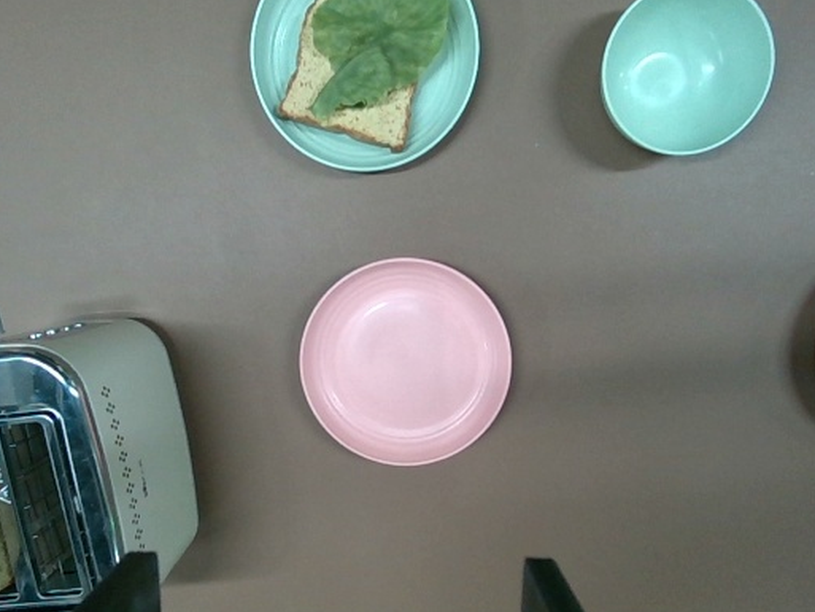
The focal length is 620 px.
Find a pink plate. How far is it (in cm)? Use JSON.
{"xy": [405, 347], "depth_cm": 59.8}
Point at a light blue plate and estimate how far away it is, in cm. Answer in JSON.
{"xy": [448, 80], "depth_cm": 54.1}
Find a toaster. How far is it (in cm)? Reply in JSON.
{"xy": [70, 414], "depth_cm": 44.3}
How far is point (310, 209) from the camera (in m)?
0.581
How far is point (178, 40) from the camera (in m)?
0.559
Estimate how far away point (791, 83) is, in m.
0.538
